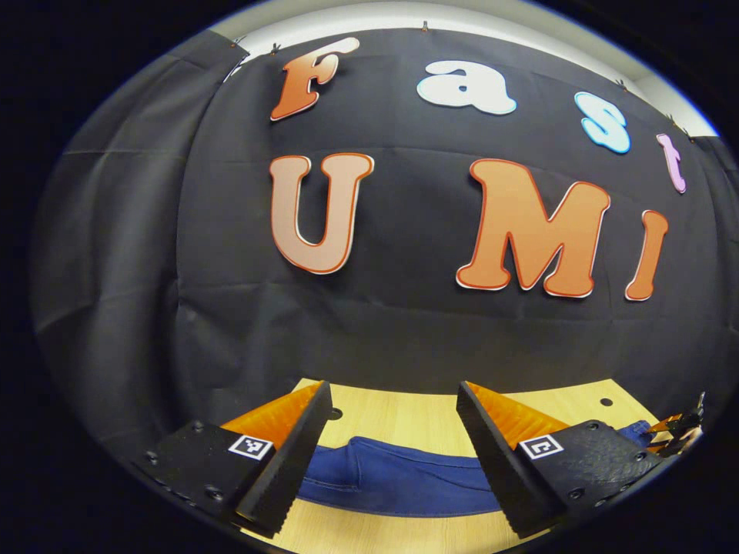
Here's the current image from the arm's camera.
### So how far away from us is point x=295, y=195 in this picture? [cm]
21.8 centimetres

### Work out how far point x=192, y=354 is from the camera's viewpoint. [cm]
23.2 centimetres

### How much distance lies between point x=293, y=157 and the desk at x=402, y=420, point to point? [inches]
12.4 inches

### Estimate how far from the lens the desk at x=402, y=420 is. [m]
0.207 metres

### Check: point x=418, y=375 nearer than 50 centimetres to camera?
Yep

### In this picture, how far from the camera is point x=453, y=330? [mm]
213 millimetres

